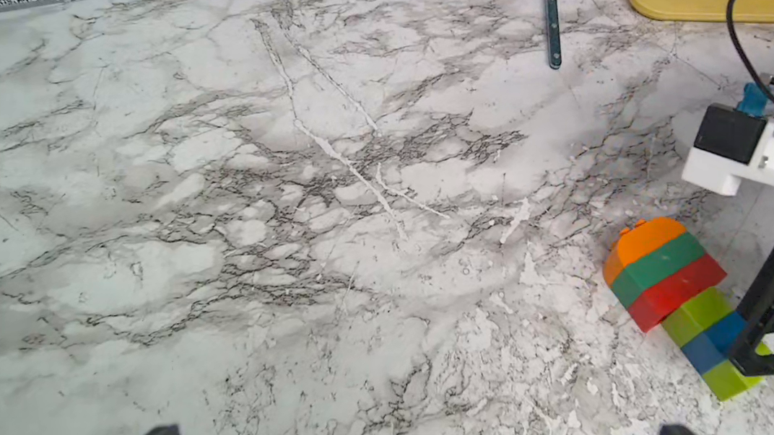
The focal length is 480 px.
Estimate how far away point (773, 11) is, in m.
0.545
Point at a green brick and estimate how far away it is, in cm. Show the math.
Location: (704, 311)
Opposite edges: (669, 334), (723, 296)
Span in pixels = √((723 − 669)² + (334 − 296)²) = 66 px
Physical span ≈ 4.2 cm
Distance from the camera = focal length × physical span ÷ span in pixels = 480 × 4.2 ÷ 66 = 30.5 cm
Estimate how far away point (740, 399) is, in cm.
31.7
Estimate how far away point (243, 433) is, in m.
0.292
